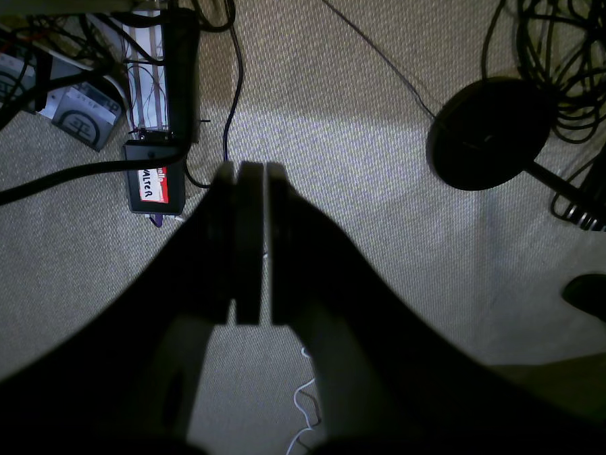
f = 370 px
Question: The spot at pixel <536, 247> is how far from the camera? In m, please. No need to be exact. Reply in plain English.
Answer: Relative to the camera, the spot at pixel <536, 247> sits at a depth of 0.89 m.

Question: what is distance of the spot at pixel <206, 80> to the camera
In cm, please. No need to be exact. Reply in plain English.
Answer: The spot at pixel <206, 80> is at a depth of 59 cm.

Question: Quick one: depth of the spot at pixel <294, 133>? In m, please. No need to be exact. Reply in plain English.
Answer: From the lens, the spot at pixel <294, 133> is about 0.66 m away.

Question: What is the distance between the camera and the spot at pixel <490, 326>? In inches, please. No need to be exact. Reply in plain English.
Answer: The estimated depth of the spot at pixel <490, 326> from the camera is 40 in.

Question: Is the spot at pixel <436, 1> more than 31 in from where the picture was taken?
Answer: No.

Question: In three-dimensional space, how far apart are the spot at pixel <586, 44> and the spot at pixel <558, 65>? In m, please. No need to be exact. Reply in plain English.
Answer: The actual distance between the spot at pixel <586, 44> and the spot at pixel <558, 65> is close to 0.05 m.

